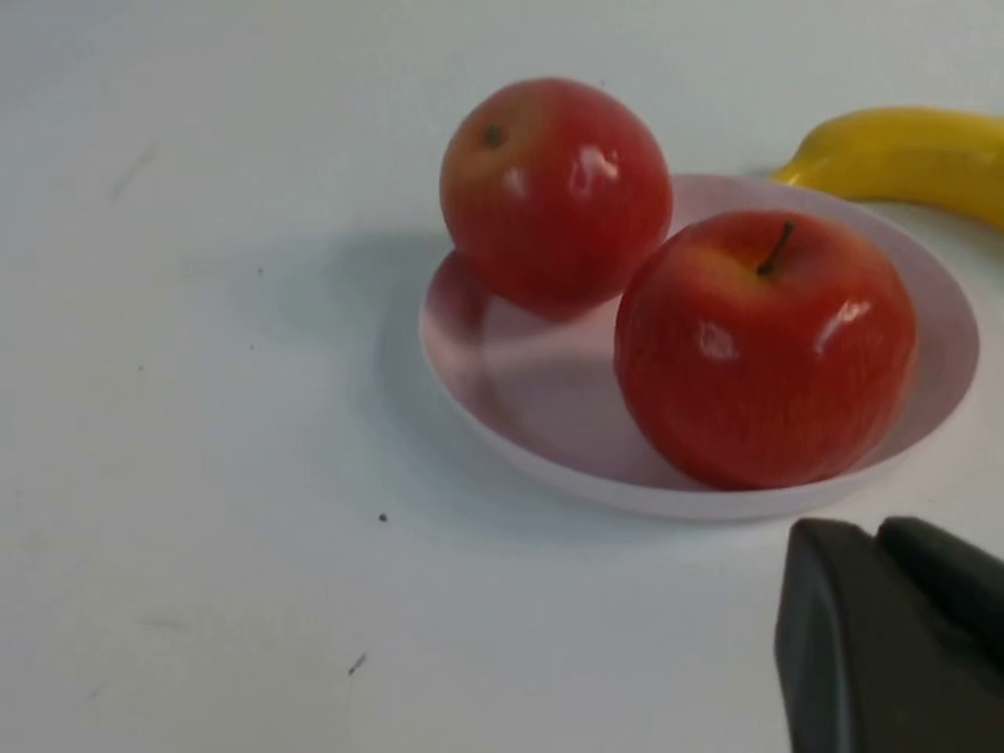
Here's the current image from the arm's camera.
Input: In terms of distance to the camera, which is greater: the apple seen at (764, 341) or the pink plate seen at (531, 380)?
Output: The pink plate.
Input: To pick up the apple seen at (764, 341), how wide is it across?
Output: Roughly 3.1 inches.
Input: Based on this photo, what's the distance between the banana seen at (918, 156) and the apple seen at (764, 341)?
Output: Roughly 7.7 inches.
